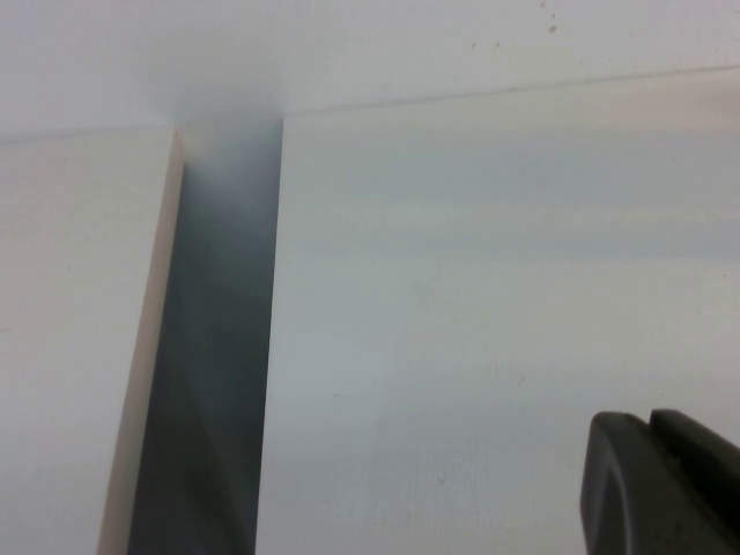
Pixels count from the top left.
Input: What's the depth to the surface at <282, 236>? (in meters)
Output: 0.495 meters
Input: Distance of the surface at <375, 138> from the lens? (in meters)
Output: 0.592 meters
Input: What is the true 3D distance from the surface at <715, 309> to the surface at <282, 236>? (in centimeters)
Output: 27.8 centimeters
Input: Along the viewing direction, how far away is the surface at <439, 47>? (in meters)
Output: 0.601 meters
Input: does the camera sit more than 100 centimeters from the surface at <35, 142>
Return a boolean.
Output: False
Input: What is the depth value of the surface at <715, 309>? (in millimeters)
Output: 398 millimeters
